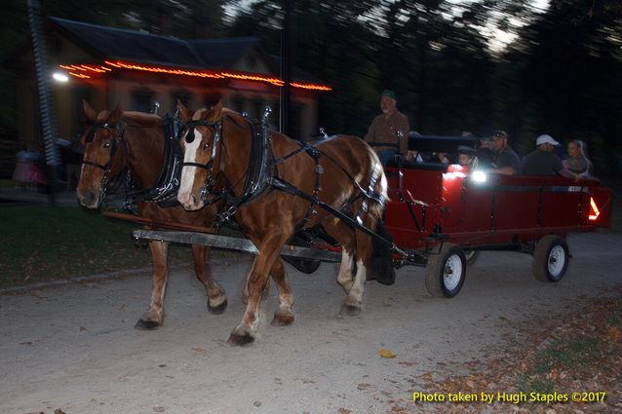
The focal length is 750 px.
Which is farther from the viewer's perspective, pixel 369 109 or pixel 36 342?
pixel 369 109

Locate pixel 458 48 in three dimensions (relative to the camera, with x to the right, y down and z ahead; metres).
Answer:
(5.36, -5.77, 27.22)

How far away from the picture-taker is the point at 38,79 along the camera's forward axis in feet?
44.3

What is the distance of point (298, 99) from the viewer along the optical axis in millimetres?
29219

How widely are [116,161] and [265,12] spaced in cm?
2253

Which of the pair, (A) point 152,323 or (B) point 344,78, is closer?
(A) point 152,323

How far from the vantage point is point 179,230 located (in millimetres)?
7281

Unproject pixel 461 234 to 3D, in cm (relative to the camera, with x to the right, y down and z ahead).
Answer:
(186, 34, 924)

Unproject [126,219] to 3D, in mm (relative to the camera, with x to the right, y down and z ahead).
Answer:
(-1846, 127, 7492)

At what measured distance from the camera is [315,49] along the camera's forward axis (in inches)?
1057

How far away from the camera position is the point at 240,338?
6.77 meters

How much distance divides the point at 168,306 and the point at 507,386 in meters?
4.05

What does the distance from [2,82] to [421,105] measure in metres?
12.5

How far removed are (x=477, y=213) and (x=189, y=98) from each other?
1799cm

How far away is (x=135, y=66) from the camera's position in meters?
23.4

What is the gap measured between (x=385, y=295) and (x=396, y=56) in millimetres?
17623

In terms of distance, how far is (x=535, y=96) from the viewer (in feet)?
92.8

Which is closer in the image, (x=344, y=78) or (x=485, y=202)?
(x=485, y=202)

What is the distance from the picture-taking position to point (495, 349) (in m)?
7.09

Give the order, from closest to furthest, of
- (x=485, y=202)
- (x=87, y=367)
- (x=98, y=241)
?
1. (x=87, y=367)
2. (x=485, y=202)
3. (x=98, y=241)

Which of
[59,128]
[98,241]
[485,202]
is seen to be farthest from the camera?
[59,128]

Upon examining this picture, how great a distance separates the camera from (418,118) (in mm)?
21406

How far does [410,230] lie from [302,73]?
19.4 m
